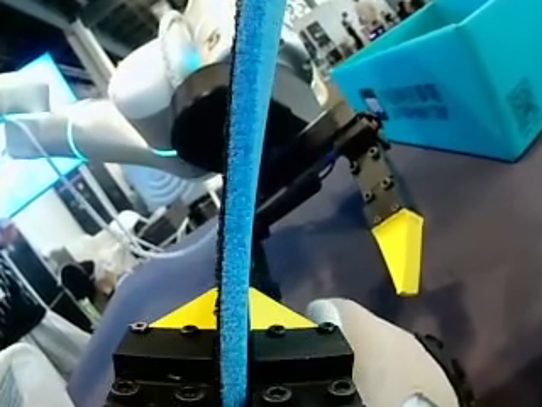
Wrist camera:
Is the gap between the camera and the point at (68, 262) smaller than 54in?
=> no
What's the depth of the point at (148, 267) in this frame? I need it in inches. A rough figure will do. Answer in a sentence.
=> The camera is separated from the point at (148, 267) by 32in.
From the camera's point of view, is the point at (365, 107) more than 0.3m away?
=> yes
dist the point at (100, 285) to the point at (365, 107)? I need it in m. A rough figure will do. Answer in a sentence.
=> Between the point at (100, 285) and the point at (365, 107), the distance is 3.76m.
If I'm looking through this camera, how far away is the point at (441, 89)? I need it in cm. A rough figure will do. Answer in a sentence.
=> From the lens, the point at (441, 89) is about 33cm away.
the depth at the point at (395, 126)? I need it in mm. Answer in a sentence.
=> Looking through the camera, the point at (395, 126) is about 489mm away.
